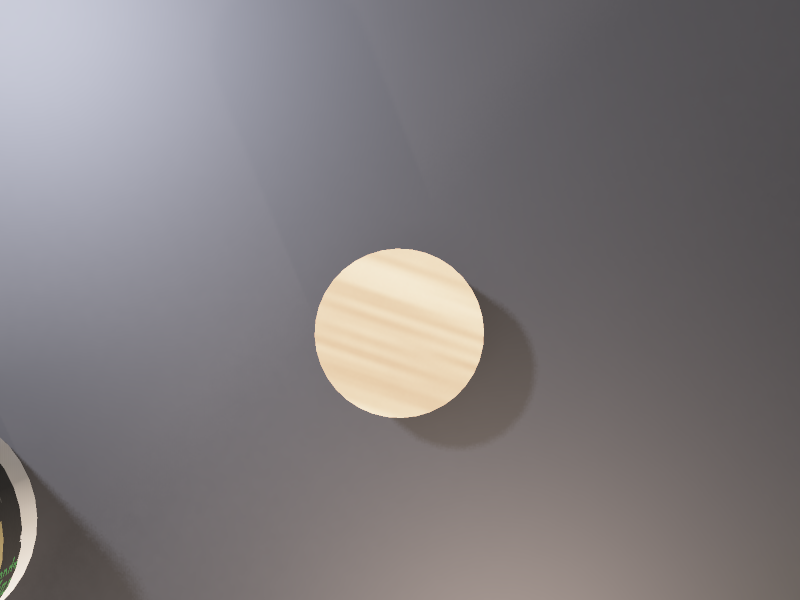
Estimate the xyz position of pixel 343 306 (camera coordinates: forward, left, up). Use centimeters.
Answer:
(32.1, 1.3, -0.2)

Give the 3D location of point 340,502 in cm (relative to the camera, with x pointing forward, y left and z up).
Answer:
(36.2, 1.6, -5.3)

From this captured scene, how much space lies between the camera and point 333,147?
0.361m

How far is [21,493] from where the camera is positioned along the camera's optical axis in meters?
0.352

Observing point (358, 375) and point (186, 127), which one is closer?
point (358, 375)

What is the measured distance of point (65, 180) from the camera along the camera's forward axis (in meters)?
0.361

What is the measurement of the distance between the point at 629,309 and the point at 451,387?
6.5 centimetres

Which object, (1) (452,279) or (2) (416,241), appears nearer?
(1) (452,279)

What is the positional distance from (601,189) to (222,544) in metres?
0.137

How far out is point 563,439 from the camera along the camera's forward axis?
36.2 cm

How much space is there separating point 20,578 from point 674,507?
0.173 metres

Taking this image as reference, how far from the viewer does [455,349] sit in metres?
0.321

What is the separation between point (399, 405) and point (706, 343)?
9.1 cm

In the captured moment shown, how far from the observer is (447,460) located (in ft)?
1.187

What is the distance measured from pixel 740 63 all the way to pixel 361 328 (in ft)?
0.414

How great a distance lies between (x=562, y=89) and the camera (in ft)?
1.183

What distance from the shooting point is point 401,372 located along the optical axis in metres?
0.321

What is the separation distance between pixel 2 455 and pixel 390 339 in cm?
10.9

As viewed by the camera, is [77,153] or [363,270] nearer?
[363,270]

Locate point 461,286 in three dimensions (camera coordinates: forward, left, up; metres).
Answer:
(0.321, -0.014, 0.003)

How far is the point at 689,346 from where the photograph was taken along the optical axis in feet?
1.185
